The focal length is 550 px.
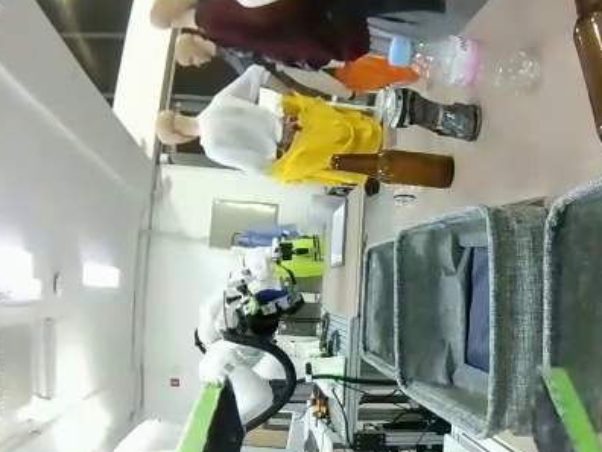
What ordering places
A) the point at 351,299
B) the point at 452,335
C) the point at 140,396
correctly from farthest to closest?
the point at 140,396
the point at 351,299
the point at 452,335

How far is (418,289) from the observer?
2.405 feet

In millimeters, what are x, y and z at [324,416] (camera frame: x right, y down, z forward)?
(109, 996, 2774)

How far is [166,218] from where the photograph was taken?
18.685ft

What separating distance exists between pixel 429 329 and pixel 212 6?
1735mm

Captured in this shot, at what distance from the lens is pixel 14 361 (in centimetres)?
277.5

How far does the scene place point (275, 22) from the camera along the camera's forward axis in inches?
79.11

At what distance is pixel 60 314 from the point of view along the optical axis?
11.489 feet

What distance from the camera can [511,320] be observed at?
44.9 cm

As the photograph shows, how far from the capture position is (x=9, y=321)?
9.026 ft

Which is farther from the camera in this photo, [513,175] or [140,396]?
[140,396]

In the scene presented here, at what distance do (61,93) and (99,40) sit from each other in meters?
2.317

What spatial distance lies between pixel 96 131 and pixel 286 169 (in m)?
2.117

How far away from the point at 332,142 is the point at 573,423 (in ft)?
8.861

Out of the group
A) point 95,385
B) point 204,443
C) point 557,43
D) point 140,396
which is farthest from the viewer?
point 140,396

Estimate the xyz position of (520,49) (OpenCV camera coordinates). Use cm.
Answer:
(26.7, -22.2, 62.0)

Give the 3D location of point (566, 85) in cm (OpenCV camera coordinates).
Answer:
(27.1, -14.8, 51.1)

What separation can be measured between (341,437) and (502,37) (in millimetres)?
2151

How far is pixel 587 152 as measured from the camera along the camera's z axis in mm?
467

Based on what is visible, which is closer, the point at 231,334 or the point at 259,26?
the point at 231,334

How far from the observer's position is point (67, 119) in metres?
3.543

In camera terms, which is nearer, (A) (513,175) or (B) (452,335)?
(A) (513,175)

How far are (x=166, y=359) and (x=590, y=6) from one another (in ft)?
18.641
